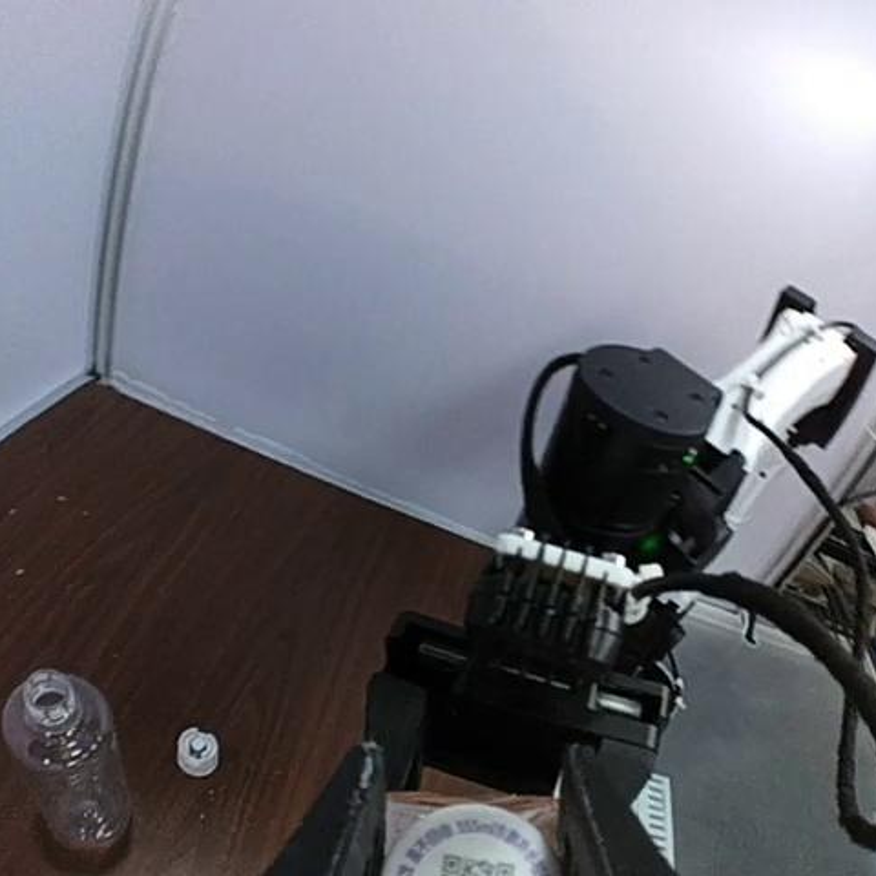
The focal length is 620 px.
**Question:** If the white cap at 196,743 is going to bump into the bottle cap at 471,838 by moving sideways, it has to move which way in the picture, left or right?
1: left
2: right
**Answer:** 2: right

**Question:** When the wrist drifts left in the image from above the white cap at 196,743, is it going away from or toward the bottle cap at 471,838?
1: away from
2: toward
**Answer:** 1: away from

